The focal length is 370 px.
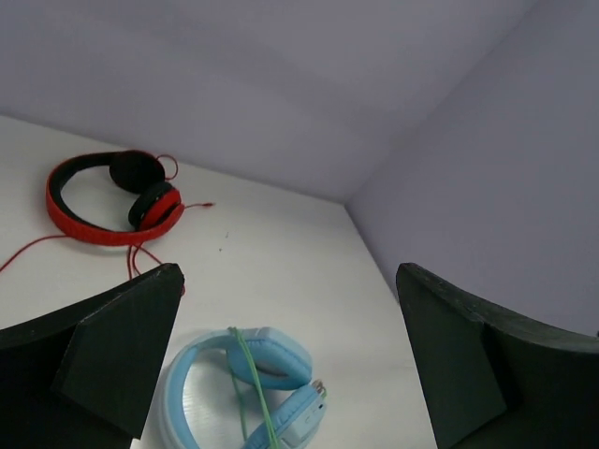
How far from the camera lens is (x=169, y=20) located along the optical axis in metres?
0.558

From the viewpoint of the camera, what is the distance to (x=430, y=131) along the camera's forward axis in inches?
37.01

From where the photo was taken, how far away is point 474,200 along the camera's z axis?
0.836m

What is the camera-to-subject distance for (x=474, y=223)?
0.829 m

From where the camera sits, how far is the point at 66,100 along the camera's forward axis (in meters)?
0.591

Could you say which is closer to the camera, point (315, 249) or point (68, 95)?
point (68, 95)

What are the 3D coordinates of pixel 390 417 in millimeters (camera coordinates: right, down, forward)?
(157, 334, 646)

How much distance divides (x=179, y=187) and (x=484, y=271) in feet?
2.189

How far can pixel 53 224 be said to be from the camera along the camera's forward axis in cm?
50.3

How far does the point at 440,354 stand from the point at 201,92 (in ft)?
2.204

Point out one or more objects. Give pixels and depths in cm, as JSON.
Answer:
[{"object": "headphones", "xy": [281, 360], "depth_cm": 47.3}]

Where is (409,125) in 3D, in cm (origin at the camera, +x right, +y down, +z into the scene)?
(28.0, -27.1, 95.2)

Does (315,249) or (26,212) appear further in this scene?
(315,249)

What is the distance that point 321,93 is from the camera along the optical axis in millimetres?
770

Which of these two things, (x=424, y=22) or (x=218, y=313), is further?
(x=424, y=22)

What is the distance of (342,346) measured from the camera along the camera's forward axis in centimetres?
69.1

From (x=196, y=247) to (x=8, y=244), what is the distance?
0.850 feet

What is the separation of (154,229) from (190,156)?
27.6cm
